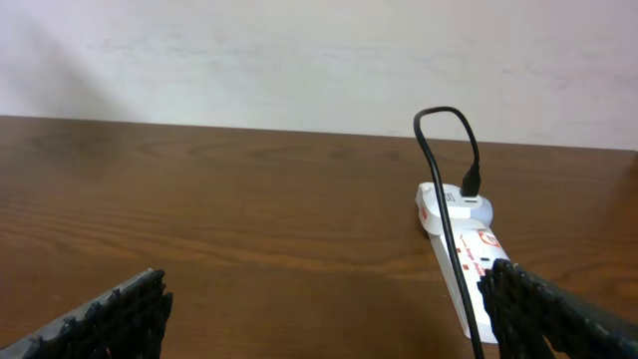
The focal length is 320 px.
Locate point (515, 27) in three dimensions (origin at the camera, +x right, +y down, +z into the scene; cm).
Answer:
(31.4, -23.6, 50.4)

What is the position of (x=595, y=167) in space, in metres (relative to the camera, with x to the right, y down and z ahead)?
(0.459, -0.018, 0.525)

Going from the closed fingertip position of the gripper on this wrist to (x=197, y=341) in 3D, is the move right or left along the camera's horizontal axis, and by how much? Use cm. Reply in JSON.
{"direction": "left", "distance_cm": 9.2}

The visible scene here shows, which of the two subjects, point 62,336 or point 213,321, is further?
point 213,321

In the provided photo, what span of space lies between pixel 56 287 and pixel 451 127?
1.997 ft

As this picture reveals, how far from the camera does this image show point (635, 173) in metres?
0.51

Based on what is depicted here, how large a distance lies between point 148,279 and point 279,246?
25.8 centimetres

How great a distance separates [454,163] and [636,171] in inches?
11.53

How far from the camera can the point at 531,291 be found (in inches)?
2.98

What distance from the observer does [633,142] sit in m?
0.58

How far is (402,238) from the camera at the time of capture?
1.182 ft

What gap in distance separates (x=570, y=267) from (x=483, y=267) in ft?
0.38

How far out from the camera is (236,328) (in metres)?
0.26

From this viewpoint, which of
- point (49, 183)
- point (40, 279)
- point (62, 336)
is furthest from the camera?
point (49, 183)

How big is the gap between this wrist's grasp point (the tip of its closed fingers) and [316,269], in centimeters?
23.0

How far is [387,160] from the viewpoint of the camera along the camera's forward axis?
52.2 cm

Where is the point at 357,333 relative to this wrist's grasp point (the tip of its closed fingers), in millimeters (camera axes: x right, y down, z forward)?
(34, 91, 166)

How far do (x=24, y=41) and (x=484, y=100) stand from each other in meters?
0.82

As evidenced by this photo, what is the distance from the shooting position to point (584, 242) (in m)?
0.37

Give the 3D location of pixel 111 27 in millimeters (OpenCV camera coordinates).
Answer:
(-349, -256, 545)

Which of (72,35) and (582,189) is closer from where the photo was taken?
(582,189)

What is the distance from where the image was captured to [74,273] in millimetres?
307

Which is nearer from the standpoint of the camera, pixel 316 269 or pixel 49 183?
pixel 316 269

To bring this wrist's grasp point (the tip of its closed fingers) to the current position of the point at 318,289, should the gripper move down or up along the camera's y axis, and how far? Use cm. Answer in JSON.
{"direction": "down", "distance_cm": 6.8}

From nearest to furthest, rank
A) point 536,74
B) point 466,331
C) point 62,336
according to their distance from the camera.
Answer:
1. point 62,336
2. point 466,331
3. point 536,74

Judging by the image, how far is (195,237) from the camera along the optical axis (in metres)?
0.35

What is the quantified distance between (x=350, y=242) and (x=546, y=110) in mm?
467
